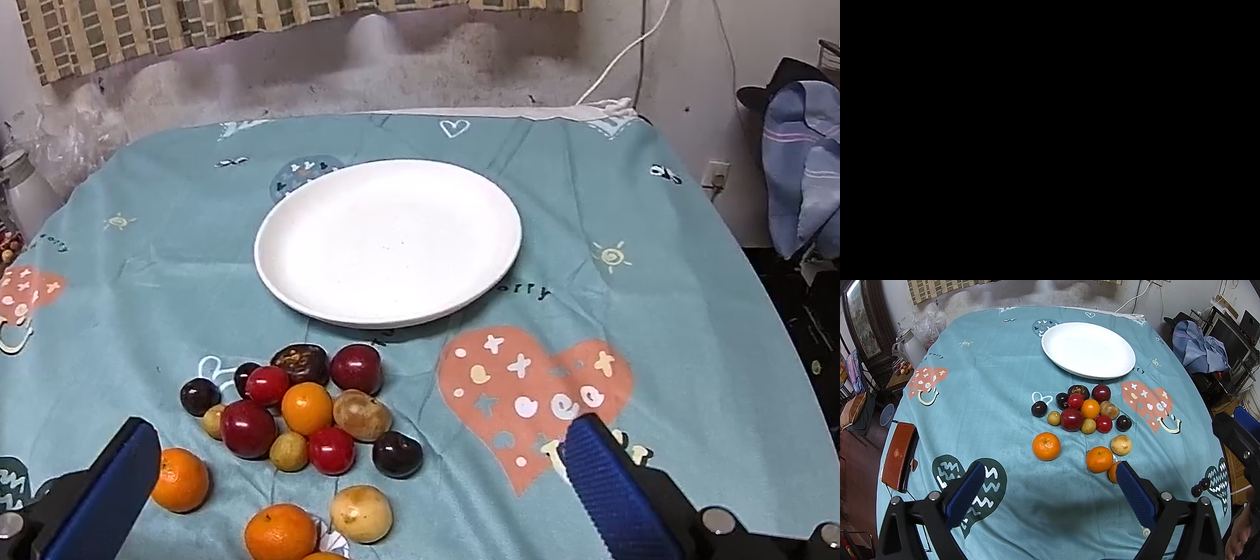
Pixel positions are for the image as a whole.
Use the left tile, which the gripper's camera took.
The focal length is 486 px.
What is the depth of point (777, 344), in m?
0.31
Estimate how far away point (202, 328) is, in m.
0.43
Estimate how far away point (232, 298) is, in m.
0.46
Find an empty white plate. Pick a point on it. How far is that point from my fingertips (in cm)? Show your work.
Where the fingertips would meet: at (370, 416), depth ≈ 12.9 cm
Empty white plate: at (388, 240), depth ≈ 48.9 cm
Forward = object depth - fingertip depth = 48.9 - 12.9 = 36.0 cm
Right of the fingertips ≈ 2.2 cm
Down from the fingertips ≈ -7.9 cm
Distance = √(forward² + right² + down²) = √(36.0² + 2.2² + (-7.9)²) = 36.9 cm
